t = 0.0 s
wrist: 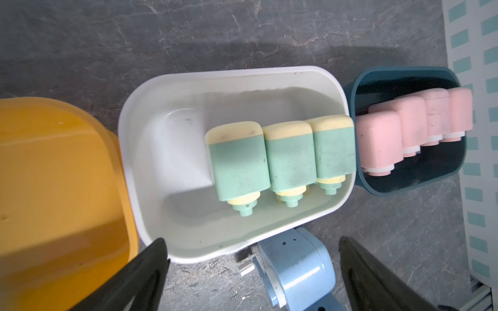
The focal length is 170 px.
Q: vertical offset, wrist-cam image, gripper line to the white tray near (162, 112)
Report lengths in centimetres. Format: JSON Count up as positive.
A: {"up_cm": 3.4}
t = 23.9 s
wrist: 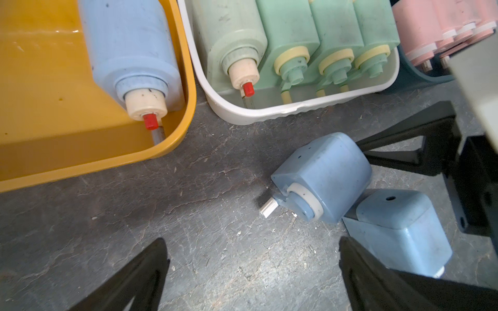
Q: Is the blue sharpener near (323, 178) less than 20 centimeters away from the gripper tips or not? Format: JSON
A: {"estimate": true}
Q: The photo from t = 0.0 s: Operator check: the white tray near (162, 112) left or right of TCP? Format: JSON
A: {"estimate": "left"}
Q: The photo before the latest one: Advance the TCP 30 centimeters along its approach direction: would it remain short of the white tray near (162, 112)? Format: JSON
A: {"estimate": false}
